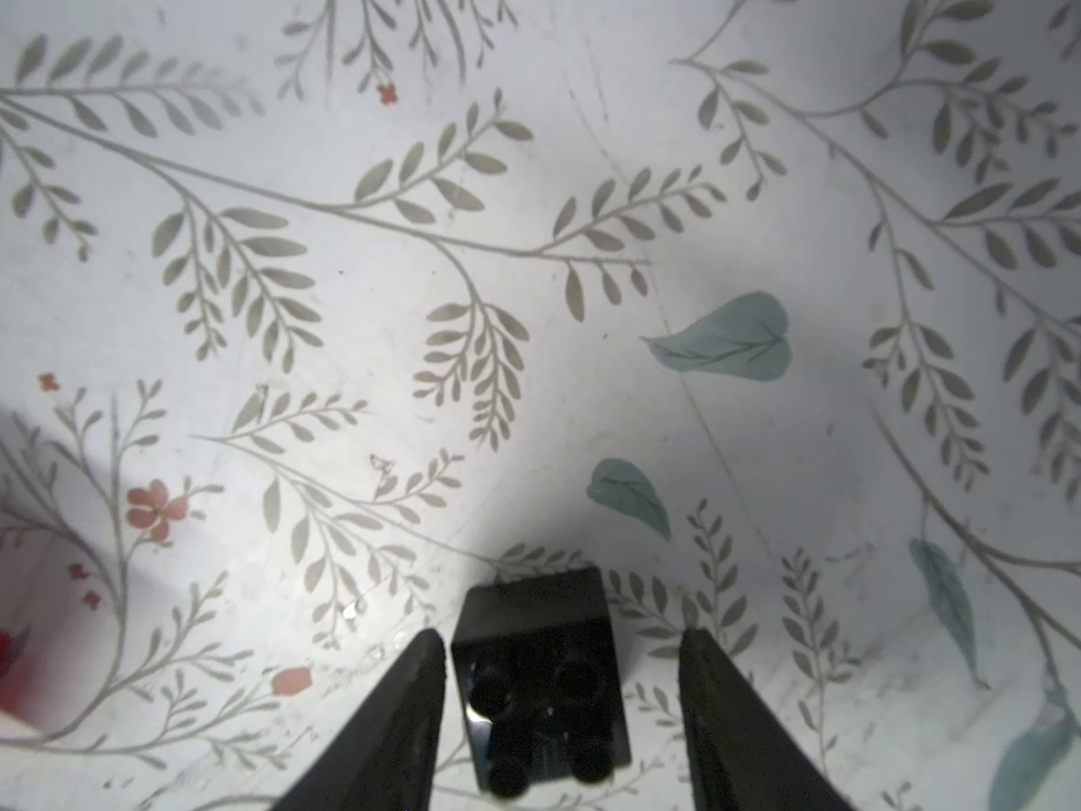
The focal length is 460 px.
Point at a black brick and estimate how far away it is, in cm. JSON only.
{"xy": [541, 675], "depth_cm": 8.8}
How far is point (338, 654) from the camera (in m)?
0.11
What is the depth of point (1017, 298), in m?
0.10
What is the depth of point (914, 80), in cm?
9.5
